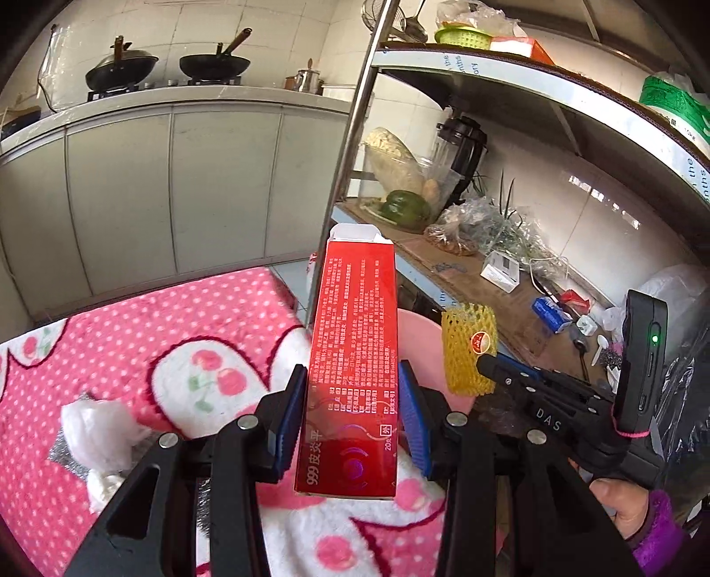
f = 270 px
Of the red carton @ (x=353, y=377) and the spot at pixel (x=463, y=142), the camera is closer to the red carton @ (x=353, y=377).
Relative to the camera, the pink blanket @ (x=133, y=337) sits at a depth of 23.4 cm.
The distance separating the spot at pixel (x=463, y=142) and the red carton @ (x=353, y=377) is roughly 66.2 cm.
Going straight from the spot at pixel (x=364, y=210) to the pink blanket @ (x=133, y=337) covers 50.8 cm.
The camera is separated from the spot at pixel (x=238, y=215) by 96.2 cm.
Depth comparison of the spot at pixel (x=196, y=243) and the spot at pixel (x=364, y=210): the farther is the spot at pixel (x=196, y=243).
